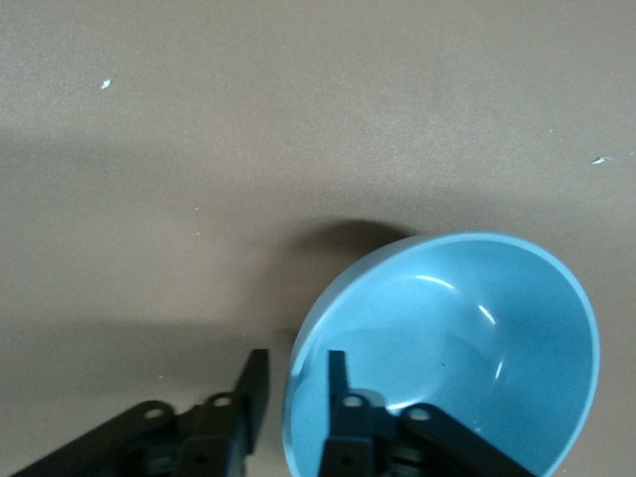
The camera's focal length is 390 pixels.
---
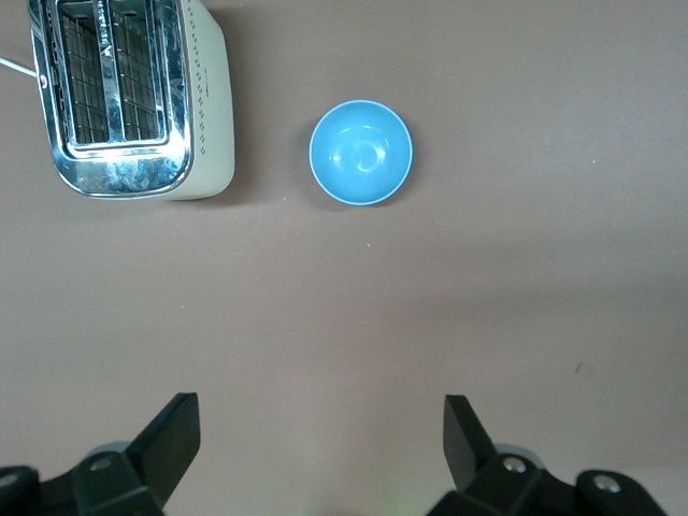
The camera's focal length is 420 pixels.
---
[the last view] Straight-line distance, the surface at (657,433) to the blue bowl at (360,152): 63.5 cm.
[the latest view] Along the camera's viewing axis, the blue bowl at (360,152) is 57.9 cm out.
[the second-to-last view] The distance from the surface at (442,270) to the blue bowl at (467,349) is 4.3 cm.
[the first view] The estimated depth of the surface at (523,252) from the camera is 14.7 cm.
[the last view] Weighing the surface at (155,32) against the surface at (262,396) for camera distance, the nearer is the surface at (155,32).
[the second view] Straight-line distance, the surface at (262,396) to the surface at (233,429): 7.3 cm.
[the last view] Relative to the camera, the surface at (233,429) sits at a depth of 66.3 cm.
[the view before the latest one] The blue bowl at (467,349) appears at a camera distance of 18.4 cm.
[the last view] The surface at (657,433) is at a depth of 65.0 cm.
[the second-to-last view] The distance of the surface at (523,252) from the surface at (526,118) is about 7.5 cm.
